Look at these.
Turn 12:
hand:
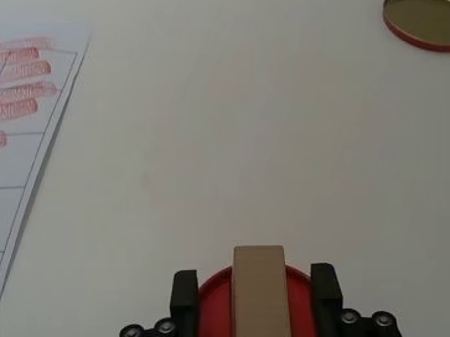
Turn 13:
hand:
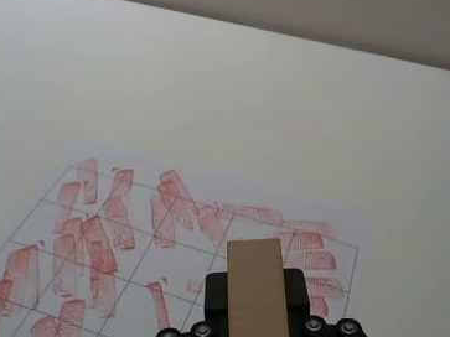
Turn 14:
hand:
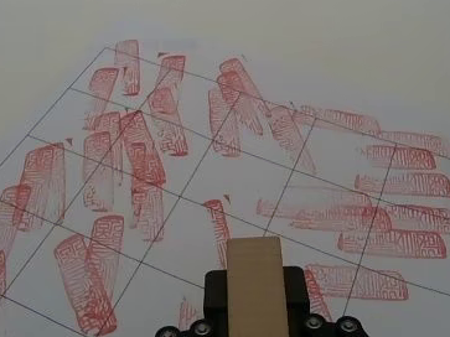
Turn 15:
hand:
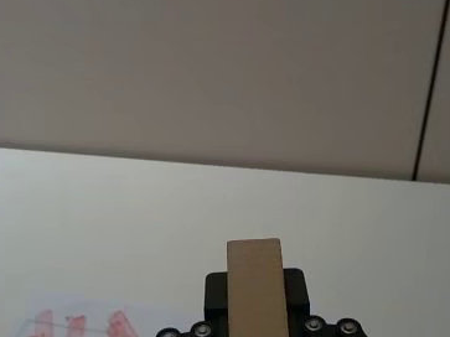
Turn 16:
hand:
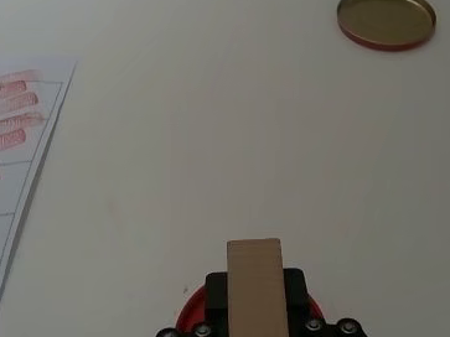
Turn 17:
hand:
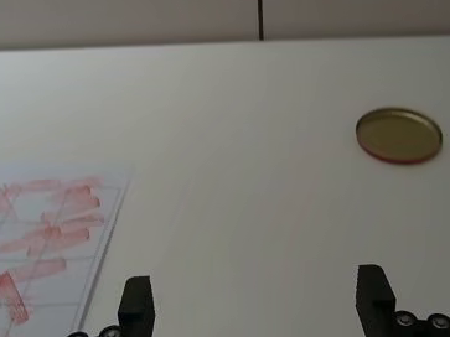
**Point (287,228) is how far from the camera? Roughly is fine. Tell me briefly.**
Somewhere near 35 cm.

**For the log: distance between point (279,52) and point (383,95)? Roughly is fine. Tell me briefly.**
Estimated: 12 cm.

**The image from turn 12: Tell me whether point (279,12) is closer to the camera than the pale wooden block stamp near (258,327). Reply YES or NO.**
NO

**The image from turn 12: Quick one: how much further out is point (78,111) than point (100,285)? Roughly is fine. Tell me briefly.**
5 cm farther.

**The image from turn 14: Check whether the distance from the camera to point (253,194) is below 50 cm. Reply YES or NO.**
YES

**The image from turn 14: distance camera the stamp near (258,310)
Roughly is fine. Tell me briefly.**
It's about 14 cm away.

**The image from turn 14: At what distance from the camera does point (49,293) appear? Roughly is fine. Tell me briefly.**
That's 20 cm.

